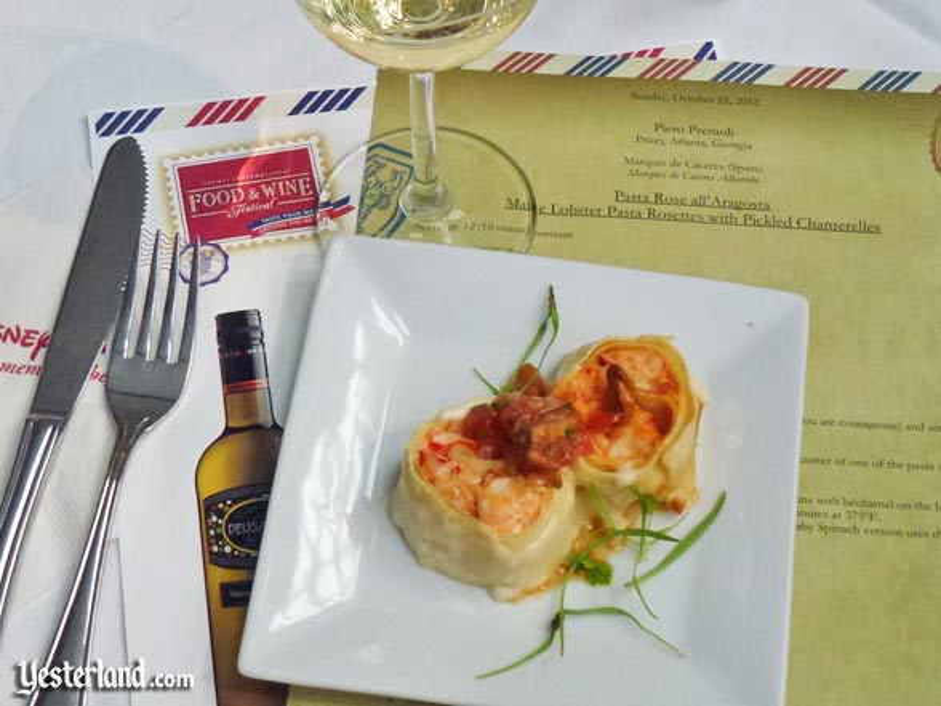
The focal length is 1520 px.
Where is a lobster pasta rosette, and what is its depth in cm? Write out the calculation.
Pixel: (492, 492)
Opposite edges: (464, 581), (540, 383)
Apparent span = sqrt((540 - 464)**2 + (581 - 383)**2) = 212 px
True span ~ 6.1 cm
Depth = focal length * true span / apparent span = 1520 * 6.1 / 212 = 43.7 cm
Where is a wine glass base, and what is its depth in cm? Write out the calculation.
Pixel: (460, 210)
Opposite edges: (327, 183), (535, 204)
Apparent span = sqrt((535 - 327)**2 + (204 - 183)**2) = 209 px
True span ~ 7.2 cm
Depth = focal length * true span / apparent span = 1520 * 7.2 / 209 = 52.4 cm
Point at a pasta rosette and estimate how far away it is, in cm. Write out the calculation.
Pixel: (634, 420)
Opposite edges: (608, 338), (674, 511)
Apparent span = sqrt((674 - 608)**2 + (511 - 338)**2) = 185 px
True span ~ 5.5 cm
Depth = focal length * true span / apparent span = 1520 * 5.5 / 185 = 45.2 cm
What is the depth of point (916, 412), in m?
0.482
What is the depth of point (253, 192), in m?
0.519
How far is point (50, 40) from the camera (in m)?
0.545
